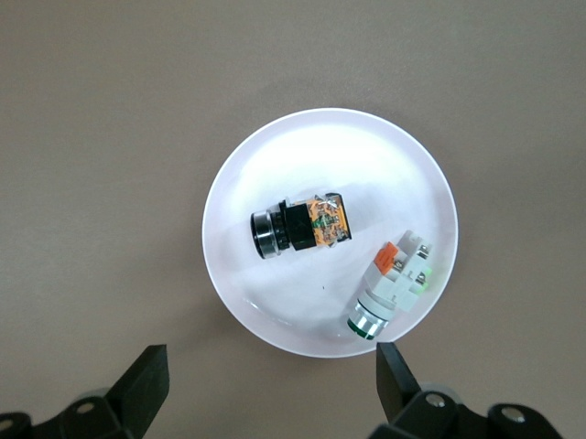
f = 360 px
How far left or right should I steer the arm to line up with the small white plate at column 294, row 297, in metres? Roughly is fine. Right by 0.01 m
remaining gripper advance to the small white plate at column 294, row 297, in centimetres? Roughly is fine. 12 cm
